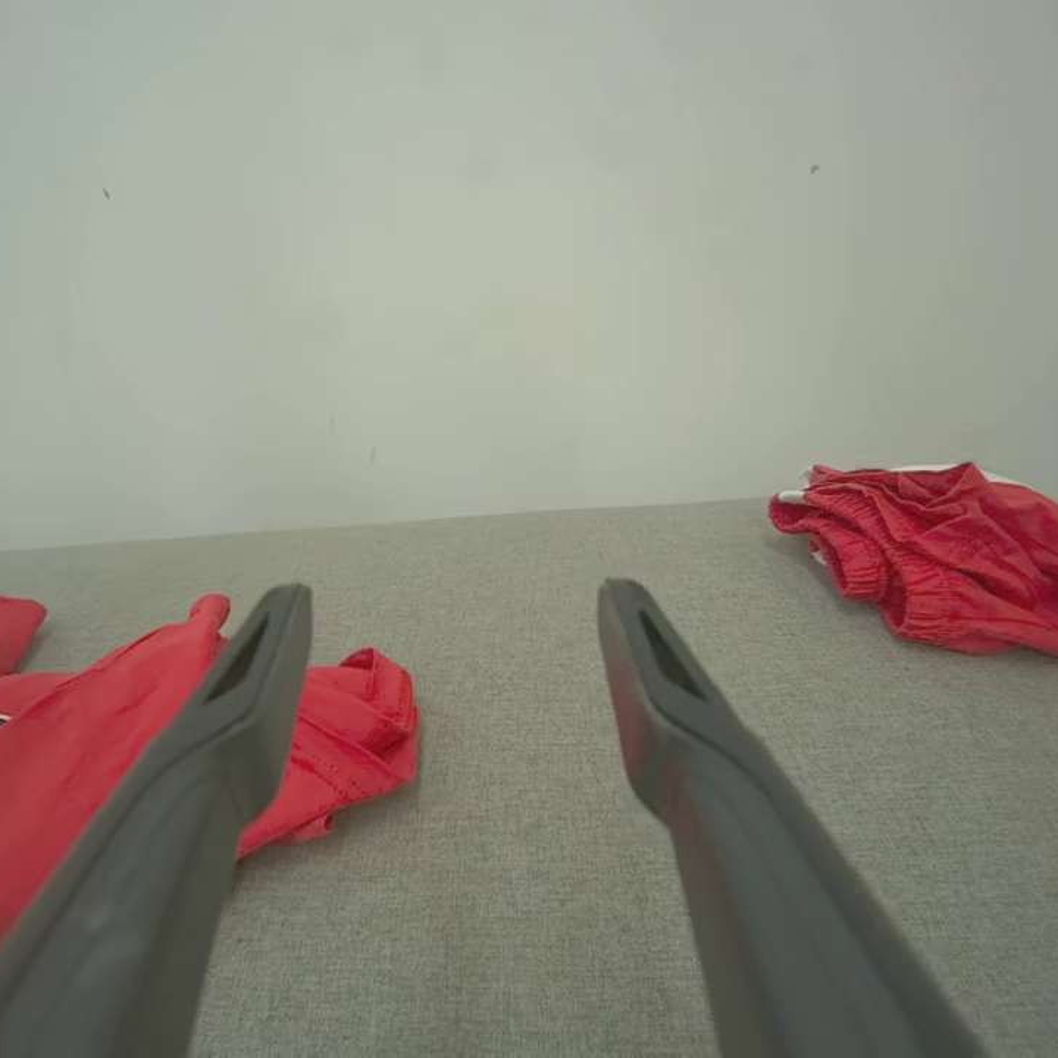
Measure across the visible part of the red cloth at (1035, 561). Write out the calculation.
Actual size ≈ 6.1 cm
Edge pixels: (1017, 644), (1049, 500)
Size in the image = sqrt((1049 - 1017)^2 + (644 - 500)^2) = 148 px
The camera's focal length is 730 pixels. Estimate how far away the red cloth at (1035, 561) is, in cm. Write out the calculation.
Distance from the camera = focal length * actual size / size in the image = 730 * 6.1 / 148 = 30.1 cm
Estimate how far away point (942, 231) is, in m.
0.562
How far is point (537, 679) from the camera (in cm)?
31.1
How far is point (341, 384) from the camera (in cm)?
64.7
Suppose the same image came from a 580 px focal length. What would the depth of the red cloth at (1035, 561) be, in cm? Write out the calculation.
Distance from the camera = focal length * actual size / size in the image = 580 * 6.1 / 148 = 23.9 cm
